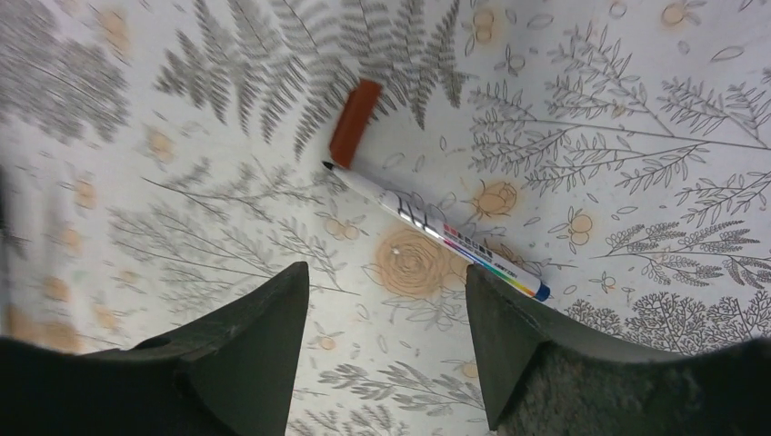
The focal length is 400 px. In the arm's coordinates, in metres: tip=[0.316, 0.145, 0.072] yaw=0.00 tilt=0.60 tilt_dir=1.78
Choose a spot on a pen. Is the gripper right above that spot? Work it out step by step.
Pen: pixel (435, 227)
Where the gripper would land: (403, 224)
Error right in the image ≈ 0.016 m
Error up in the image ≈ 0.000 m
Image right, in the arm's axes = (cos(yaw), sin(yaw)) = (cos(0.00), sin(0.00)) = (1.000, 0.000)
Image up, in the arm's axes = (-sin(yaw), cos(yaw)) = (0.000, 1.000)
Move = error right × image right + error up × image up = 0.016 × (1.000, 0.000) + 0.000 × (0.000, 1.000) = (0.016, 0.000) m
New position = tip + move = (0.316, 0.145) + (0.016, 0.000) = (0.332, 0.145) m
Length of the move = √(0.016² + 0.000²) = 0.016 m
Lined up (within 0.02 m)? 0.016 < 0.02, so yes
